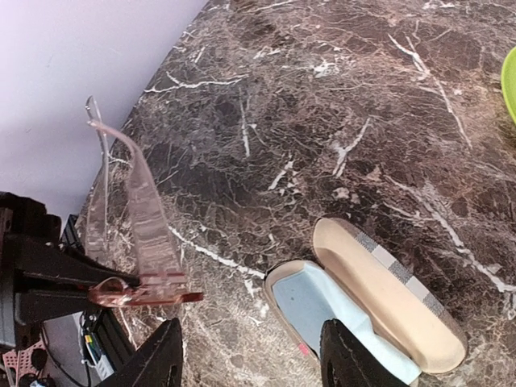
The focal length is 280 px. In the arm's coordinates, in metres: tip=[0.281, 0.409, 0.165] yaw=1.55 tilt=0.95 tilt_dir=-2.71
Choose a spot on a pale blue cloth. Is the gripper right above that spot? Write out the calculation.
Pale blue cloth: at (309, 297)
Where the gripper would land: (338, 311)
Error right in the picture ≈ -0.026 m
Error up in the picture ≈ 0.012 m
Picture right, in the arm's axes = (cos(yaw), sin(yaw)) = (cos(1.55), sin(1.55)) = (0.021, 1.000)
Picture up, in the arm's axes = (-sin(yaw), cos(yaw)) = (-1.000, 0.021)
Move = error right × picture right + error up × picture up = -0.026 × (0.021, 1.000) + 0.012 × (-1.000, 0.021) = (-0.013, -0.026) m
Goal = tip + move = (0.281, 0.409) + (-0.013, -0.026) = (0.268, 0.383) m
Distance to move = √((-0.013)² + (-0.026)²) = 0.029 m
Lined up (within 0.02 m)? 0.029 ≥ 0.02, so no
